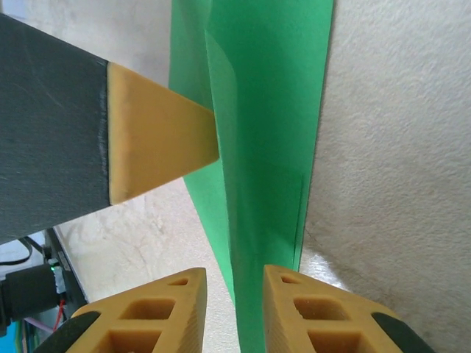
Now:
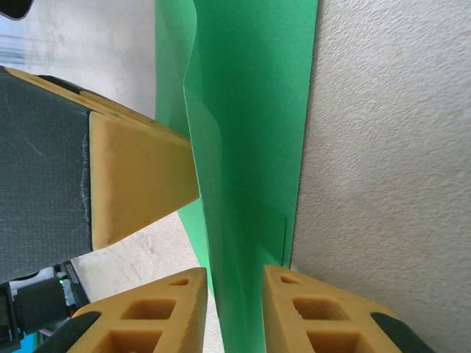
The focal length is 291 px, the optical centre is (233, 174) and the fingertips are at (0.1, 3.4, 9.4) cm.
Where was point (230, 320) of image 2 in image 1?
[245, 297]
